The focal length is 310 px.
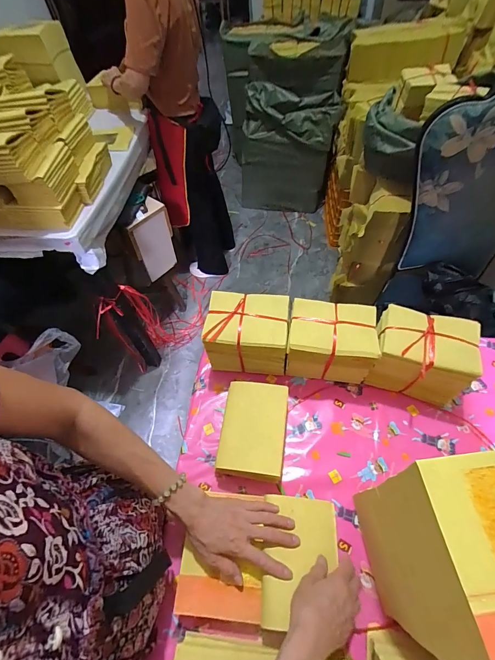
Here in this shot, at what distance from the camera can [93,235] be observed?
91.5 centimetres

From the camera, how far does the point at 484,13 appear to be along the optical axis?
1.296 meters

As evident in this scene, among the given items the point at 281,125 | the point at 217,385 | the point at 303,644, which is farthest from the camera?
the point at 281,125

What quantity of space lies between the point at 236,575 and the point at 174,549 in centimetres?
12.9

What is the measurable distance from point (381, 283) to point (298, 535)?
50.09 inches

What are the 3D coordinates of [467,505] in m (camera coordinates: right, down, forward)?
(0.193, 0.154, 0.274)

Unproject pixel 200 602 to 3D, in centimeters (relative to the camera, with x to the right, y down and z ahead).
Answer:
(-6.9, 39.6, 45.2)

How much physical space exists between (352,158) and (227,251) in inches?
31.65

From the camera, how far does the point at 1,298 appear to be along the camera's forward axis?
47.66 inches

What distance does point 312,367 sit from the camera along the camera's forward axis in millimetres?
636

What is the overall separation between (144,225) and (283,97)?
105.0 centimetres

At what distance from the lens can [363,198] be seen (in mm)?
1420

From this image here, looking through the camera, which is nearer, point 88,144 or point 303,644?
point 303,644

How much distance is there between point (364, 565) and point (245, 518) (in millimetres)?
220

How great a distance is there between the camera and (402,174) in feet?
3.639

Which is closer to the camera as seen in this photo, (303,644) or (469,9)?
(303,644)

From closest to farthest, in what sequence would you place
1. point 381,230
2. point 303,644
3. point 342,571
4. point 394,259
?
1. point 303,644
2. point 342,571
3. point 381,230
4. point 394,259

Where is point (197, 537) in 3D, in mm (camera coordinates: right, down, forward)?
(-72, 297, 444)

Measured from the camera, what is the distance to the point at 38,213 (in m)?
0.854

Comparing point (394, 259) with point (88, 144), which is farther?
point (394, 259)

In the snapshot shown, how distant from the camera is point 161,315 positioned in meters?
1.729

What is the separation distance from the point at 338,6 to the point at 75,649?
2.551 m

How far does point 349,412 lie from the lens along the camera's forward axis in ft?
2.102
